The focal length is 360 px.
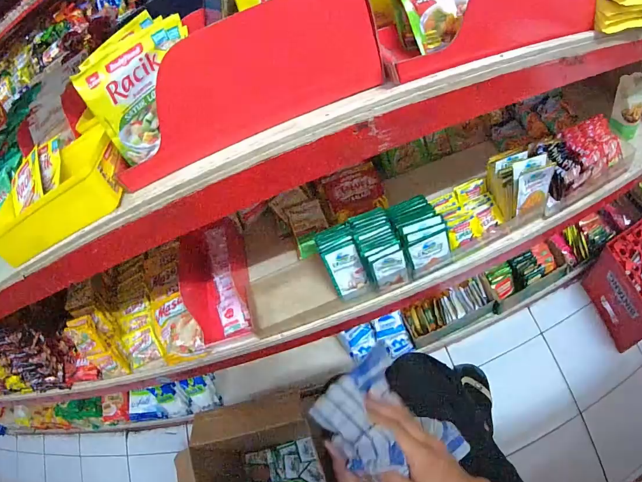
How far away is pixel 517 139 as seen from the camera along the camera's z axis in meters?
0.727

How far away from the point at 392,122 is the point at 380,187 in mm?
412

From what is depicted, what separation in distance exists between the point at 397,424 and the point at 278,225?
0.525 m

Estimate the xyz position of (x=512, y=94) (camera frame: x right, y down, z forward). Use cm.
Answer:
(22.1, -16.3, 34.2)

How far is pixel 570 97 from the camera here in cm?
71.7

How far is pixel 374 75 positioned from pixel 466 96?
101 mm

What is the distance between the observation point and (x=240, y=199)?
364mm

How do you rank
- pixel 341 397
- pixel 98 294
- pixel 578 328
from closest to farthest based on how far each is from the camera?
pixel 341 397 < pixel 98 294 < pixel 578 328

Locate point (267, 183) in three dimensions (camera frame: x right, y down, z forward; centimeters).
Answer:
(-5.4, -5.8, 35.7)

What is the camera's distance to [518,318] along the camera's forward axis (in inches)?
38.04

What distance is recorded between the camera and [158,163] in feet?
1.218

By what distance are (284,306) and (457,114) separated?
468mm

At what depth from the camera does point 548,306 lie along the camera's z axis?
0.952m

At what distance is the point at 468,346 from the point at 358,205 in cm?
58.7

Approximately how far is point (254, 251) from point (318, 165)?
45.3cm

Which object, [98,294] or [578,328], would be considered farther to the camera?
[578,328]

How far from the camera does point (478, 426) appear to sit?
79.3cm

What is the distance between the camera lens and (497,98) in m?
0.342

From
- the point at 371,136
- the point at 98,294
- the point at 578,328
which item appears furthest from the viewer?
the point at 578,328

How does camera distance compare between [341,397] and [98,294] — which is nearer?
[341,397]

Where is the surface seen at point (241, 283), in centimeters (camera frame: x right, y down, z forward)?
(-15.1, 8.2, 67.3)

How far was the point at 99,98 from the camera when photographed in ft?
0.878

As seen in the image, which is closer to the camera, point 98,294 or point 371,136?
point 371,136
